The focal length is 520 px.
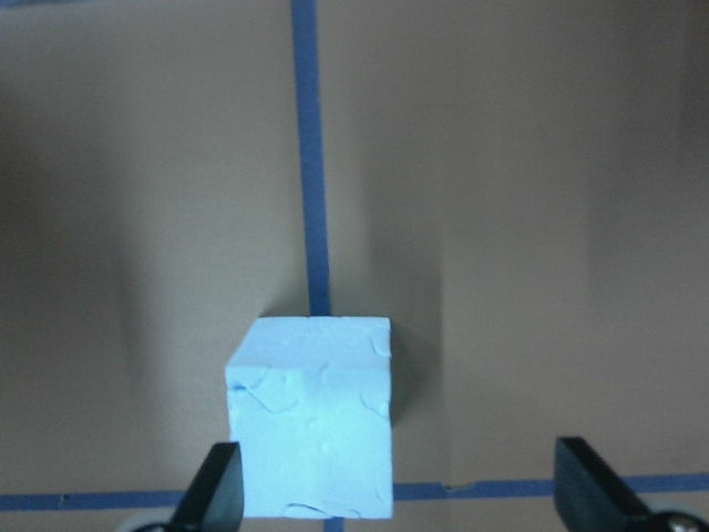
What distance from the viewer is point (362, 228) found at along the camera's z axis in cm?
22.7

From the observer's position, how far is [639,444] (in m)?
0.245

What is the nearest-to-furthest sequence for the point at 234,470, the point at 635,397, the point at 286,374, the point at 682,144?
the point at 234,470 < the point at 286,374 < the point at 682,144 < the point at 635,397

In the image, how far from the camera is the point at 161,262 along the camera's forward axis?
0.235 meters

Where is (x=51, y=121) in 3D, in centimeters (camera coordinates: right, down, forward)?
(-13.2, -6.3, 22.2)

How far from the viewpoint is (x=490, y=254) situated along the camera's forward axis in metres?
0.227

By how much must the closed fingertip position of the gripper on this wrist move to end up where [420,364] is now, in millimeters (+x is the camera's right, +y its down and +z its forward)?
(18, -12, 80)

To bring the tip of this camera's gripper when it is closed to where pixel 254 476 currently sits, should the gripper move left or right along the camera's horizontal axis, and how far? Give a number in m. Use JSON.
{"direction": "left", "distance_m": 0.049}

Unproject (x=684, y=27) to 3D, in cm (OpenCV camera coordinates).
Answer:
(13.0, -9.5, 20.3)

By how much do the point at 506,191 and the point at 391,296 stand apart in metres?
0.068

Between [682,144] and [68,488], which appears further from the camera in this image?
[68,488]

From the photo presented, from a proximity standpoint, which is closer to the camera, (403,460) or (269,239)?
(269,239)

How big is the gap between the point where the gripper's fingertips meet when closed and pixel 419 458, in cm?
10.0

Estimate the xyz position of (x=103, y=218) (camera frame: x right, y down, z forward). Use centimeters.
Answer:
(-11.4, -2.1, 23.1)

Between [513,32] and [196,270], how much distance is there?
0.168 m

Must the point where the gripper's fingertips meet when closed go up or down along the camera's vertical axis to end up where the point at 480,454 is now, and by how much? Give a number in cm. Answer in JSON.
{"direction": "down", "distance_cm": 3.4}

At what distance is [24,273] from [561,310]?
24.7 cm

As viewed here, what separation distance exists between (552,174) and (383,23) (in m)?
0.093

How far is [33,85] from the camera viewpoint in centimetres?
21.9

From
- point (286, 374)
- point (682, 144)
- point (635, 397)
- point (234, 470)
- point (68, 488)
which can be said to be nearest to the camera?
point (234, 470)

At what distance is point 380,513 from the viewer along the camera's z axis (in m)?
0.190

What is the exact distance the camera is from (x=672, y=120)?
0.692 feet

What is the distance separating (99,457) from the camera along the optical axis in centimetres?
26.0

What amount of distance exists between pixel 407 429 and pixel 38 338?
7.17 inches

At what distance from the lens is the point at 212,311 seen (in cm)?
23.9

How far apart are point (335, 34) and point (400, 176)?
6.3 centimetres
